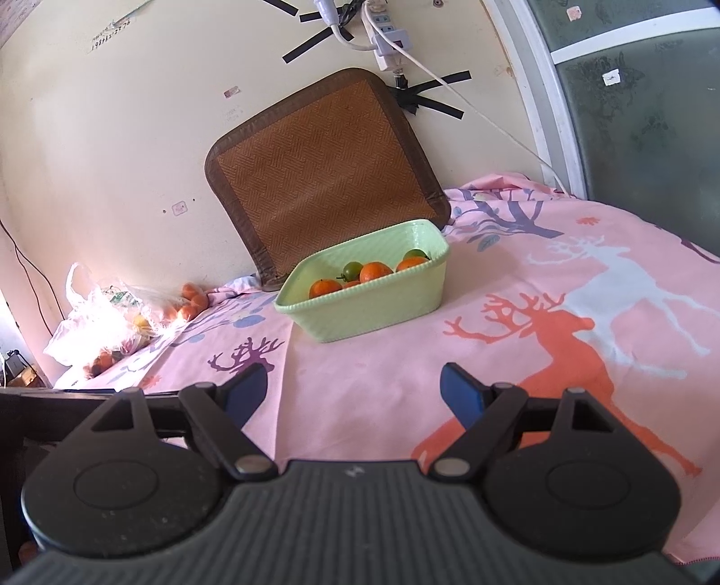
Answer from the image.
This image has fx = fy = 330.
**Question:** Which would the camera see as farther away: point x=577, y=425 or point x=149, y=362?
A) point x=149, y=362
B) point x=577, y=425
**Answer:** A

**Question:** 30cm — is point x=186, y=278 closer than that to the camera?
A) Yes
B) No
**Answer:** B

**Question:** Point x=532, y=67 or point x=140, y=264, which one's closer?
A) point x=140, y=264
B) point x=532, y=67
**Answer:** B

**Question:** Give me the range from the camera to point x=386, y=165.
A) 82cm
B) 39cm
C) 120cm
D) 57cm
**Answer:** D

**Question:** What's the length of the vector from point x=186, y=278 to point x=357, y=151?
A) 44cm
B) 93cm
**Answer:** A

**Question:** Estimate the distance between the camera and point x=357, y=151.
A) 56cm
B) 20cm
C) 12cm
D) 33cm
**Answer:** A

